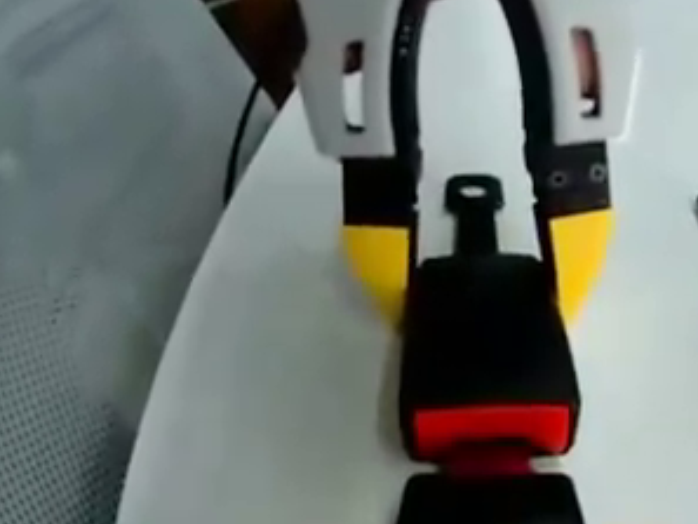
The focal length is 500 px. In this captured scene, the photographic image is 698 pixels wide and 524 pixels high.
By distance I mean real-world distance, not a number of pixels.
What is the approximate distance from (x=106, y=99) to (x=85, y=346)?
5.27 inches

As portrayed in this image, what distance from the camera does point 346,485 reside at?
0.141 meters

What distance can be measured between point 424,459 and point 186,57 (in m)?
0.294

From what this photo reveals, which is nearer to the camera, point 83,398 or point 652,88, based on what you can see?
point 83,398

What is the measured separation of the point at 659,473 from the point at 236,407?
144 millimetres

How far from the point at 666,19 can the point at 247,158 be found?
1.694ft

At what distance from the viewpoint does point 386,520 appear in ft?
0.428

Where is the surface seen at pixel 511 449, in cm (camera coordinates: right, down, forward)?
(4.4, 5.2, 12.5)

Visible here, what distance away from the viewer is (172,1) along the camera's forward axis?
0.301 metres

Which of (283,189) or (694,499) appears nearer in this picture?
(694,499)

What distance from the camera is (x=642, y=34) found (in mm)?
418

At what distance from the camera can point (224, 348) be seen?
0.630ft

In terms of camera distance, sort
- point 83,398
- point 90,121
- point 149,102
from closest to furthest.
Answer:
1. point 83,398
2. point 90,121
3. point 149,102

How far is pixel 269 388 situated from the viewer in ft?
0.570

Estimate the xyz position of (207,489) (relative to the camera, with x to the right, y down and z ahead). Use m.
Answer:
(-0.050, 0.072, 0.149)

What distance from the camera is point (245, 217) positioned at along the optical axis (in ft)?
0.837

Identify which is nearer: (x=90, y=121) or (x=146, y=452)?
(x=146, y=452)

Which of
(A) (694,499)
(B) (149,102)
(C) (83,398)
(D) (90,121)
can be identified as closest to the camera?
(A) (694,499)

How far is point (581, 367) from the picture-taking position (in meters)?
0.154

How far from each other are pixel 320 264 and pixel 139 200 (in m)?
0.114

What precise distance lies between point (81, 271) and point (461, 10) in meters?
0.475

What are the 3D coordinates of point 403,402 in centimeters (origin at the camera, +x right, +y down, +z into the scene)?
(1.4, 3.8, 13.1)

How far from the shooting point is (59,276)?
7.81 inches
